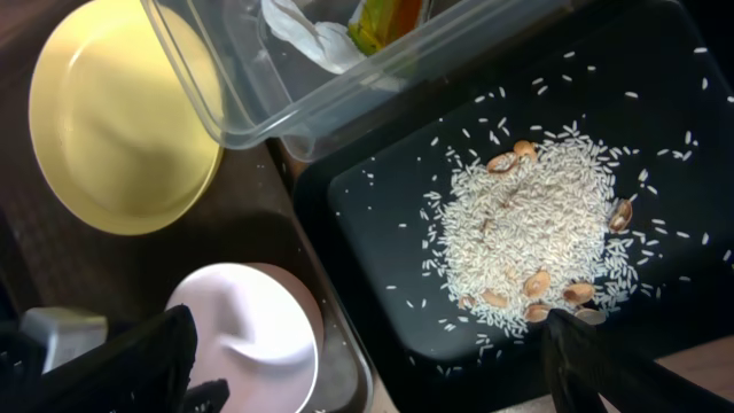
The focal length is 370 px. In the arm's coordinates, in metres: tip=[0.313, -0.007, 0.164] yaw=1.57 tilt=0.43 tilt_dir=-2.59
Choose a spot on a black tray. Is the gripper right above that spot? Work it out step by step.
Black tray: at (633, 38)
Spot straight below the gripper: (422, 239)
Gap right in the picture ≈ 0.124 m
Gap up in the picture ≈ 0.125 m
Picture right, in the arm's axes = (cos(yaw), sin(yaw)) = (cos(1.57), sin(1.57)) = (0.001, 1.000)
Picture up, in the arm's axes = (-sin(yaw), cos(yaw)) = (-1.000, 0.001)
Move = gap right * picture right + gap up * picture up = 0.124 * (0.001, 1.000) + 0.125 * (-1.000, 0.001) = (-0.125, 0.124) m
Target = tip + move = (0.313, -0.007) + (-0.125, 0.124) = (0.188, 0.117) m
Length of the move = sqrt((-0.125)^2 + 0.124^2) = 0.176 m
Lined up (within 0.02 m)? 0.176 >= 0.02, so no
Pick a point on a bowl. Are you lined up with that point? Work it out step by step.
Bowl: at (129, 154)
Spot straight below the gripper: (422, 239)
Gap right in the picture ≈ -0.246 m
Gap up in the picture ≈ 0.062 m
Picture right, in the arm's axes = (cos(yaw), sin(yaw)) = (cos(1.57), sin(1.57)) = (0.001, 1.000)
Picture up, in the arm's axes = (-sin(yaw), cos(yaw)) = (-1.000, 0.001)
Move = gap right * picture right + gap up * picture up = -0.246 * (0.001, 1.000) + 0.062 * (-1.000, 0.001) = (-0.062, -0.246) m
Target = tip + move = (0.313, -0.007) + (-0.062, -0.246) = (0.251, -0.253) m
Length of the move = sqrt((-0.062)^2 + (-0.246)^2) = 0.254 m
Lined up (within 0.02 m)? 0.254 >= 0.02, so no
